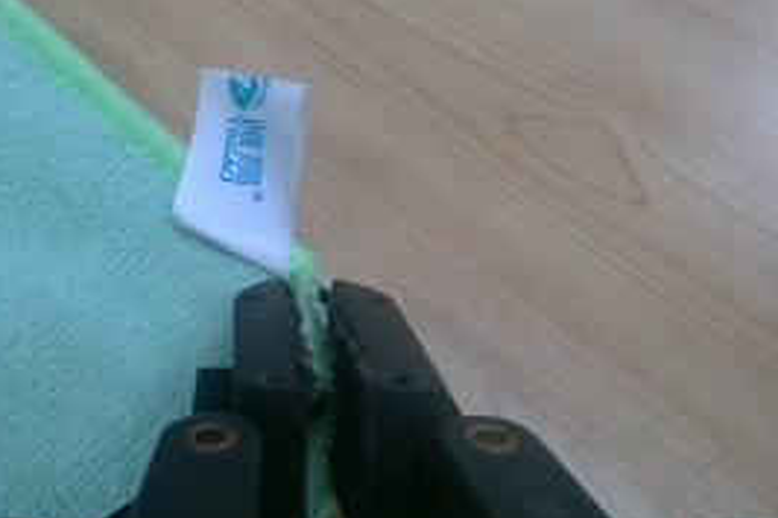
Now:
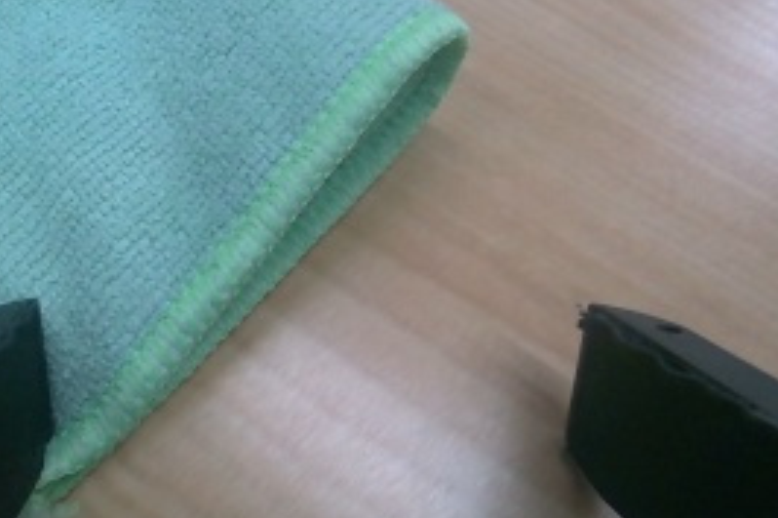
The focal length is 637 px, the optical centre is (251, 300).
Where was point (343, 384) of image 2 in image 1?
out of view
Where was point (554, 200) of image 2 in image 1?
out of view
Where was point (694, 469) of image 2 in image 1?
on the gripper
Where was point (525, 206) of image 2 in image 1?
out of view
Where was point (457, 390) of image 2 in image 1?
out of view
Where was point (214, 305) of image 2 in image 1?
moved
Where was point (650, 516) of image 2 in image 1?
on the gripper
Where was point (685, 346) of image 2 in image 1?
on the gripper
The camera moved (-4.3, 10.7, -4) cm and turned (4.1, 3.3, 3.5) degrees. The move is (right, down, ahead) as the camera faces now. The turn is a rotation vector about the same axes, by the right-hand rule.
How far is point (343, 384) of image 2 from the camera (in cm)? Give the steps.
In image 1: out of view, so can't triangulate
Depth by eye ≈ 10.5 cm
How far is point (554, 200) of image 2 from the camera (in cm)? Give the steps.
In image 1: out of view, so can't triangulate
Depth by eye ≈ 11.9 cm
